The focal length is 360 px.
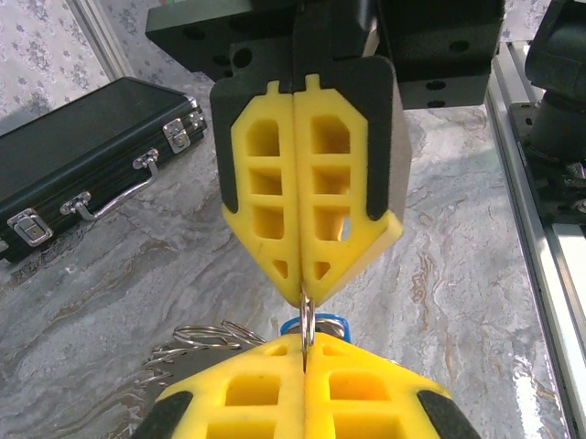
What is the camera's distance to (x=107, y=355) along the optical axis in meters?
0.30

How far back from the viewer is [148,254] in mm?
374

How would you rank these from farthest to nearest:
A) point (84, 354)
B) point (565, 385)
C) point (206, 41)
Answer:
1. point (84, 354)
2. point (565, 385)
3. point (206, 41)

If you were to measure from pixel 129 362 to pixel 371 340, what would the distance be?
0.640 ft

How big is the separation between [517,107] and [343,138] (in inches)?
17.54

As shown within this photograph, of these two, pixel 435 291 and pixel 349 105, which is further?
pixel 435 291

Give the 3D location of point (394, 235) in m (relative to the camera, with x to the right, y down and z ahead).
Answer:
(0.026, 0.004, 0.098)

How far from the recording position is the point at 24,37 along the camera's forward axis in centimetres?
61.0

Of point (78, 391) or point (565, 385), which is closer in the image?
point (565, 385)

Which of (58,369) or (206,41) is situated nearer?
(206,41)

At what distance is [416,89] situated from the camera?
0.13 m

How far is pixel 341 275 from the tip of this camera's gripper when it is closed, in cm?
2.3

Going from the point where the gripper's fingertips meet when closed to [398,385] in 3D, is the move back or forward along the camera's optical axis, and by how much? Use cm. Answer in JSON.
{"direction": "back", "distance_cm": 2.8}

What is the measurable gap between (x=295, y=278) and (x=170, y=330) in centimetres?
24.2

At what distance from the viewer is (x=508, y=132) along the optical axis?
16.47 inches

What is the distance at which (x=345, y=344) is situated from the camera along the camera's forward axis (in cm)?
8.2

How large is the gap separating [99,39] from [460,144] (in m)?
0.73

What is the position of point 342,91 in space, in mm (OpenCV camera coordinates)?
(11, -31, 88)

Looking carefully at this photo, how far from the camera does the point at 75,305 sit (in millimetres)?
342

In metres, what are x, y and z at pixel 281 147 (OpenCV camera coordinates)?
(-0.004, -0.019, 0.096)

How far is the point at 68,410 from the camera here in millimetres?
271

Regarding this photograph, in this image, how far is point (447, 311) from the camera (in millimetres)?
277

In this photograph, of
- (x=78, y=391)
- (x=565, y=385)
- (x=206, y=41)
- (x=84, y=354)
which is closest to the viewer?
(x=206, y=41)

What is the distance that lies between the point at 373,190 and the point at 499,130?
0.42 metres

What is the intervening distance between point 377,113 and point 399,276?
24.2 cm

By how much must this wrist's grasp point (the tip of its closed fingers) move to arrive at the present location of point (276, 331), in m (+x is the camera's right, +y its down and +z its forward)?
(-0.019, 0.055, 0.197)

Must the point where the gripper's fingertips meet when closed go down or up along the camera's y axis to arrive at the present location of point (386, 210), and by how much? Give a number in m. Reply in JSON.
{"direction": "up", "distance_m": 0.037}
